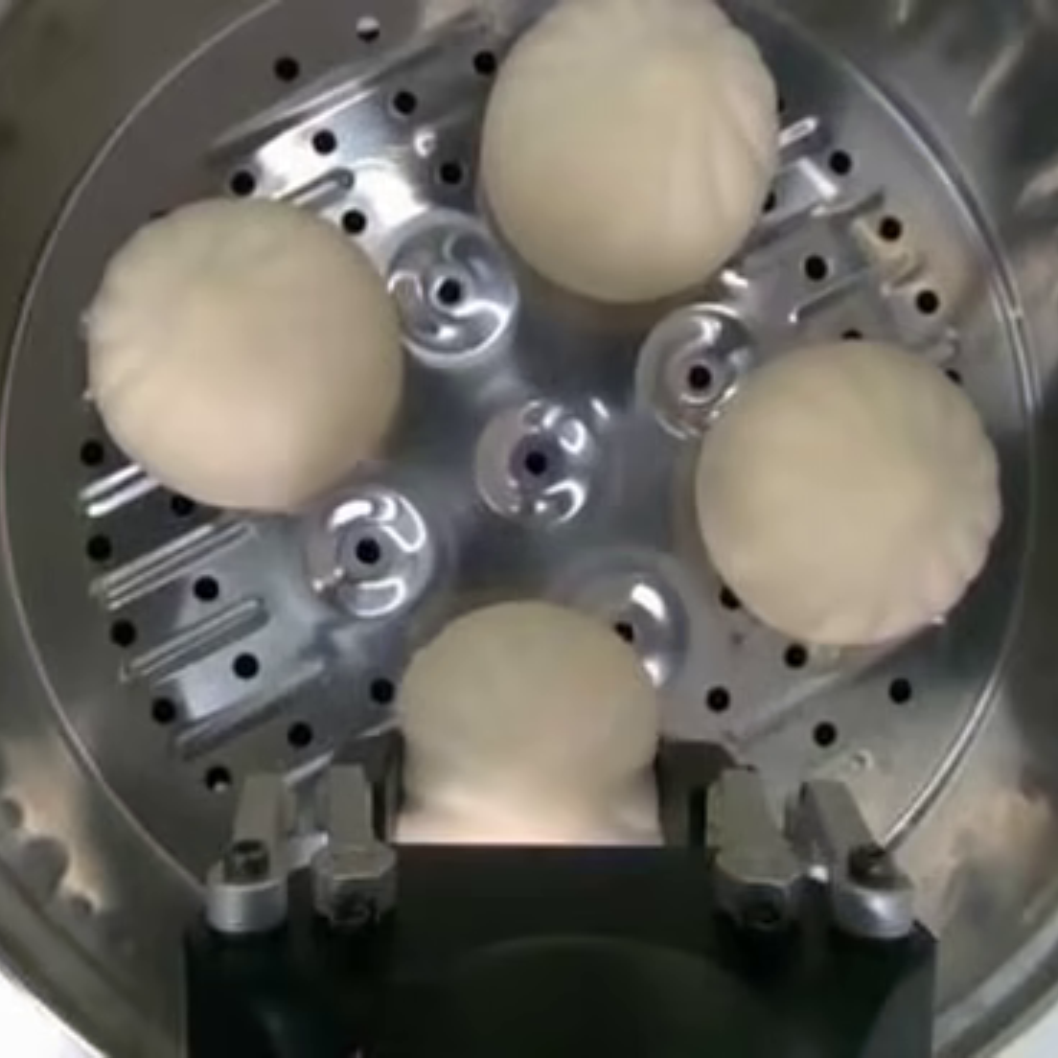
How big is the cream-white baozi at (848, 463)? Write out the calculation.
Actual size ≈ 7.3 cm
Edges: (848, 343), (848, 645)
Apparent size = 645 − 343 = 302 px
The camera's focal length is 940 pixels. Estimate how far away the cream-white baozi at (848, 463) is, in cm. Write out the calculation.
Depth = focal length × actual size / apparent size = 940 × 7.3 / 302 = 22.7 cm
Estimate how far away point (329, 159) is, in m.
0.252
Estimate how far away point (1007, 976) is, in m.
0.187
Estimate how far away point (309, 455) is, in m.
0.216
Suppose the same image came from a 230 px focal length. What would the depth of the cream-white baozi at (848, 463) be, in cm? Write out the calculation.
Depth = focal length × actual size / apparent size = 230 × 7.3 / 302 = 5.6 cm
